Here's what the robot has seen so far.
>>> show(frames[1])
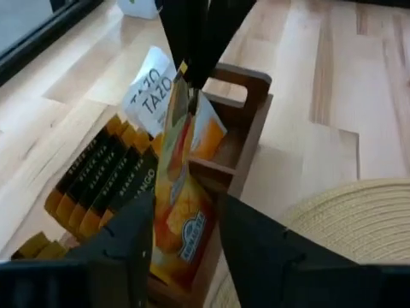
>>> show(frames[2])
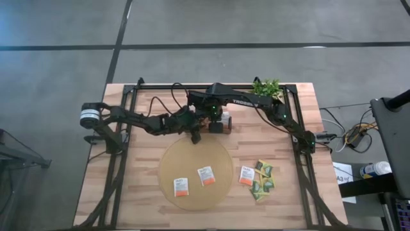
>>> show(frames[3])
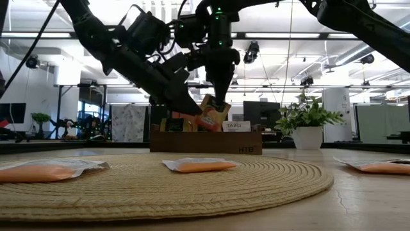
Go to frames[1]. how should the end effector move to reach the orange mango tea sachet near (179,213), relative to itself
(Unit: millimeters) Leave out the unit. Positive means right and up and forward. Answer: -1, -33, +47
